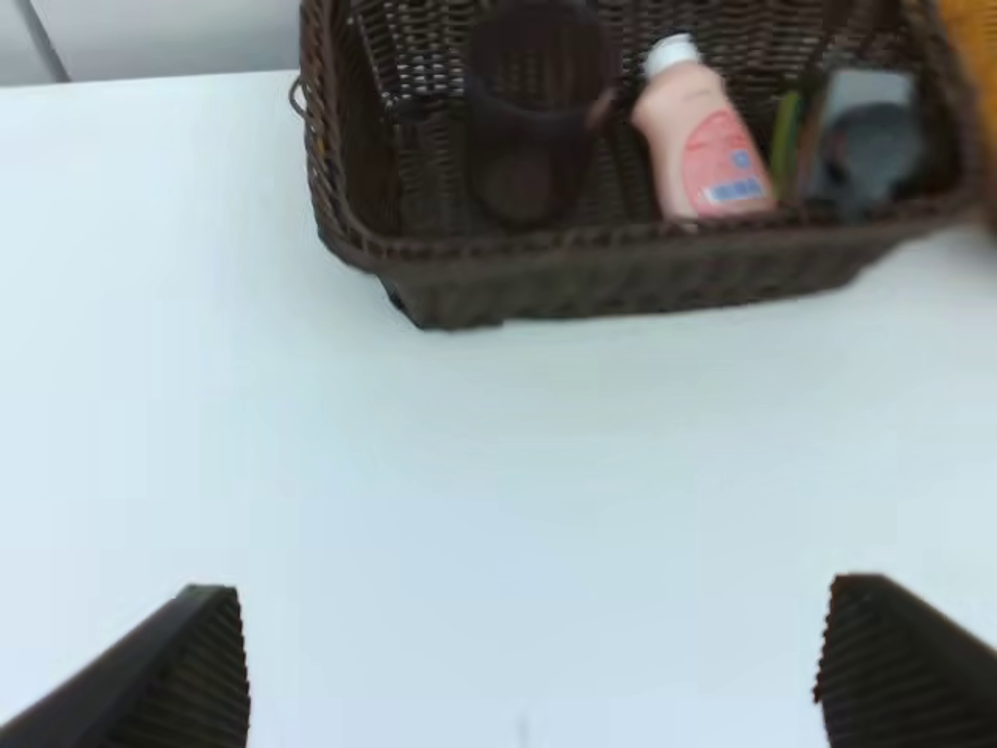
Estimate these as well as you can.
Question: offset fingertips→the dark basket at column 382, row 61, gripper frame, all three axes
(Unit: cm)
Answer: left 7, up 3, forward 43

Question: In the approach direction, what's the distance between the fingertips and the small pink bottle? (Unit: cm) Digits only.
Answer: 37

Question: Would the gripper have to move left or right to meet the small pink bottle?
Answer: right

